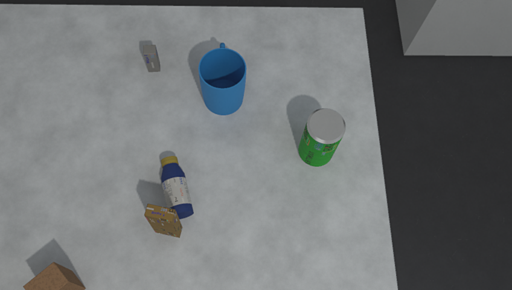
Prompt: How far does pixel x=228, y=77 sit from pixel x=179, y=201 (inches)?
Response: roughly 11 inches

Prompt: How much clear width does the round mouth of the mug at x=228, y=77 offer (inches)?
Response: roughly 3 inches

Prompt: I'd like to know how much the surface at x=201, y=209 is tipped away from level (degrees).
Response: roughly 0 degrees

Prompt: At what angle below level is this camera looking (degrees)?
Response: roughly 68 degrees

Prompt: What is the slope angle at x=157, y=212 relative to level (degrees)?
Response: roughly 0 degrees

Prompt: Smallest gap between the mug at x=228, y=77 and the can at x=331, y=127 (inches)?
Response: roughly 5 inches

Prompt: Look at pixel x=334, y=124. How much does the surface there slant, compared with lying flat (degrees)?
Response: roughly 0 degrees

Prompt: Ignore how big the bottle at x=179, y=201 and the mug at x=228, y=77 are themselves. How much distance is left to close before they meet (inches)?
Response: roughly 5 inches

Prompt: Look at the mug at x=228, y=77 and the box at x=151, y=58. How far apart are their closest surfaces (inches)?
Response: roughly 4 inches

